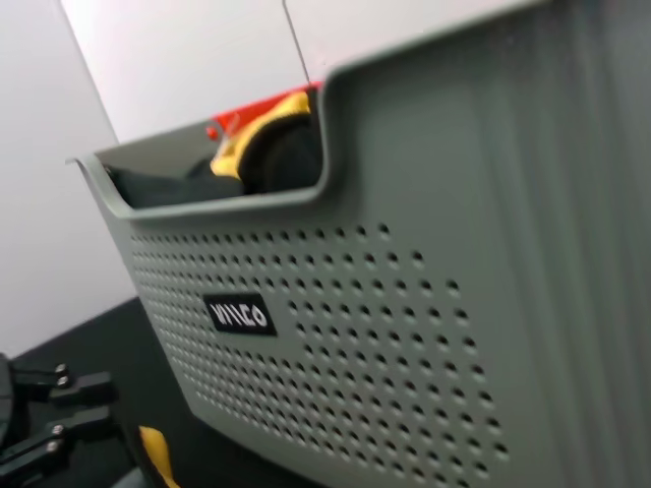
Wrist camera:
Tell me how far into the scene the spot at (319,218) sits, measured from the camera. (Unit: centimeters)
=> 24.6cm
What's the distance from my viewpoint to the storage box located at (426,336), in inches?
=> 9.3in
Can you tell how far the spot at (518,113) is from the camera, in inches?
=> 7.1in
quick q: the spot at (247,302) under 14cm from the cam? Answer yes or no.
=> no
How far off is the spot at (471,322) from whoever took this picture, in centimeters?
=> 22.0cm
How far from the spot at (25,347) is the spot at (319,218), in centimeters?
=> 57.7cm
